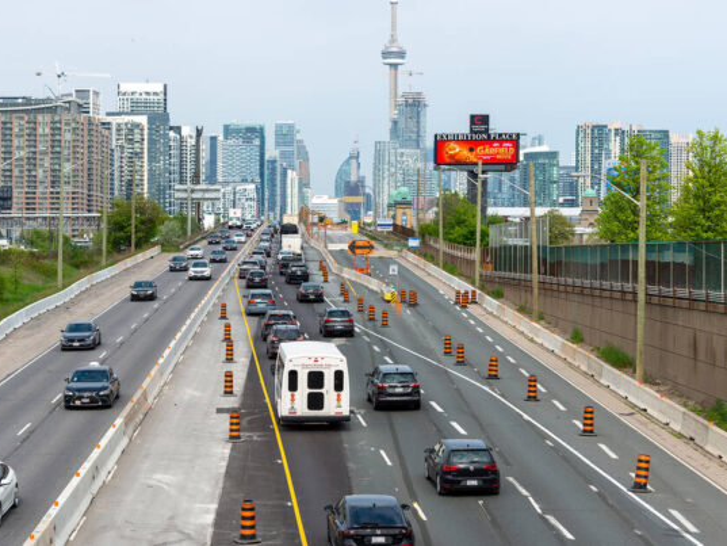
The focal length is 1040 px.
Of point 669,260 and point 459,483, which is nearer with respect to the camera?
point 459,483

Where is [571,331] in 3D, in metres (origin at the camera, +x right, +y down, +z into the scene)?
(11.62, 3.25, 58.73)

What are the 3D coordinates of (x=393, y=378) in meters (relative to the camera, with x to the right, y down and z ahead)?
(1.08, 3.83, 37.94)

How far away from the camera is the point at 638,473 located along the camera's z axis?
89.0ft

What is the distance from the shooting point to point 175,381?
43.7 metres

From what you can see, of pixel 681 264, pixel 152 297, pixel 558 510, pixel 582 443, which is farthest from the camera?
pixel 152 297

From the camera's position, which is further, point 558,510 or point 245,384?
point 245,384

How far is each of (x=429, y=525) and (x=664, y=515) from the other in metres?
5.68

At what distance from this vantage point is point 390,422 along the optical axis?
3599cm

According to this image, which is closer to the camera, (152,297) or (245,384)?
(245,384)

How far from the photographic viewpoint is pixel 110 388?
37.3 m

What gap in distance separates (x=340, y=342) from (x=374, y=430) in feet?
67.6

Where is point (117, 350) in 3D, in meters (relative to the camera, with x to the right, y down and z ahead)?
(-12.13, 3.80, 51.04)

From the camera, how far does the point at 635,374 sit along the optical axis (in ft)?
144

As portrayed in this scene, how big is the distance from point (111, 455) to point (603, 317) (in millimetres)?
30911

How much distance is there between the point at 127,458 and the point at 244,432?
193 inches

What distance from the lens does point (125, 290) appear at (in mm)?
79213

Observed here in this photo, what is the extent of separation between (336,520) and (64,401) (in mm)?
19555

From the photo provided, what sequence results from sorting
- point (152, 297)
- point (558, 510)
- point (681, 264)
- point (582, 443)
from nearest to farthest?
point (558, 510)
point (582, 443)
point (681, 264)
point (152, 297)

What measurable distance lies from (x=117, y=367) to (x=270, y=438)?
1520cm

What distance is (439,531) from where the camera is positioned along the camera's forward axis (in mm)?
22604

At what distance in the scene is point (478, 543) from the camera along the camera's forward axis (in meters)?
21.7

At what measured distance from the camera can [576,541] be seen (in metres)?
22.0
